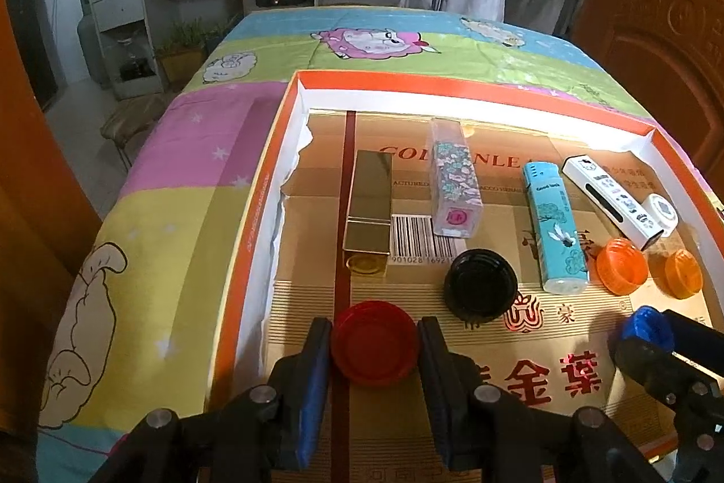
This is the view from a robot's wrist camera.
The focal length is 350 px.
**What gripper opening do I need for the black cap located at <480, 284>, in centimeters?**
3.0 cm, roughly.

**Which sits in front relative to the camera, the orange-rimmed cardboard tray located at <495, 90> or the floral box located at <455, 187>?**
That would be the floral box.

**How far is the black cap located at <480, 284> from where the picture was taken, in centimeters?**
13.4 cm.

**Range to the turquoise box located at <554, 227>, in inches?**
The camera is 6.1 in from the turquoise box located at <554, 227>.

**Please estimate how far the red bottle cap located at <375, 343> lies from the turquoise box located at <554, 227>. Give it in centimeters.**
Straight line: 10.3 cm.

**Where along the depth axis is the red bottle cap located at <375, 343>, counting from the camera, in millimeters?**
Roughly 123 mm from the viewpoint.

